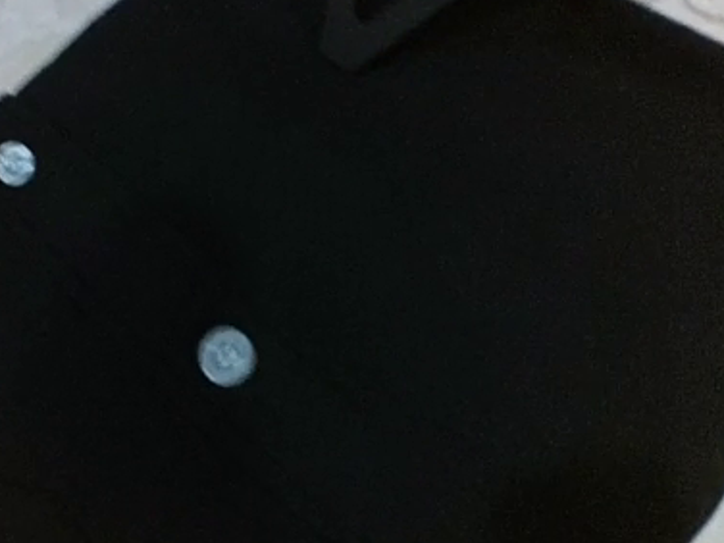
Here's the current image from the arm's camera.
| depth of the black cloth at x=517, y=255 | 16.6 centimeters. |
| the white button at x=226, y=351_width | 1.5 centimeters. |
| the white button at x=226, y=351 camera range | 17.2 centimeters. |
